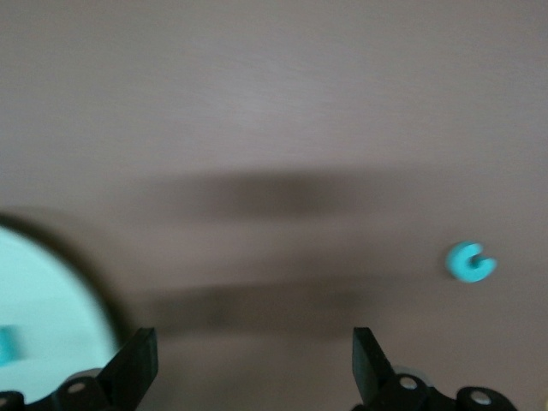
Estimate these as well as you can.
Of pixel (x=527, y=388) and pixel (x=312, y=31), nearest the camera position is pixel (x=312, y=31).
Pixel (x=492, y=236) lies at a distance from the green plate seen at (x=43, y=300) of about 288 mm.
The camera sees the green plate seen at (x=43, y=300) at a depth of 206 mm.
The camera depth at pixel (x=492, y=236) is 212 mm.
Taking depth into account, pixel (x=527, y=388) and pixel (x=114, y=183) are 311 mm apart.
The range from the camera to pixel (x=114, y=183) is 204 mm.
